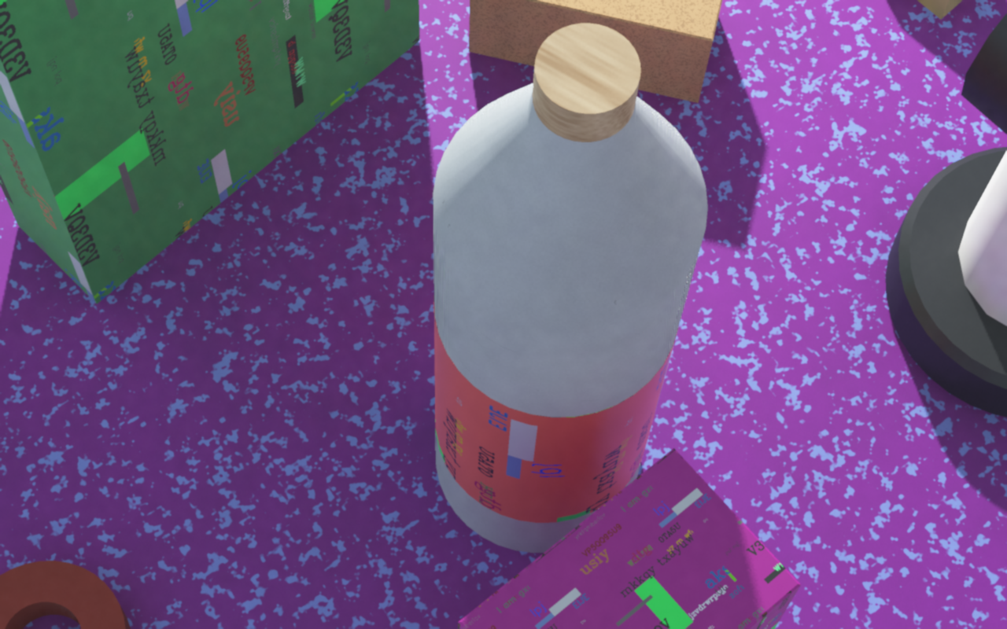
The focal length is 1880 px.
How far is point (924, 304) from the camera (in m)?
0.809
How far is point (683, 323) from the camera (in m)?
0.841
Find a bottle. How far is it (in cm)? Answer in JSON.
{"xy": [558, 289], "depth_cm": 57.5}
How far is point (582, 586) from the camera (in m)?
0.617
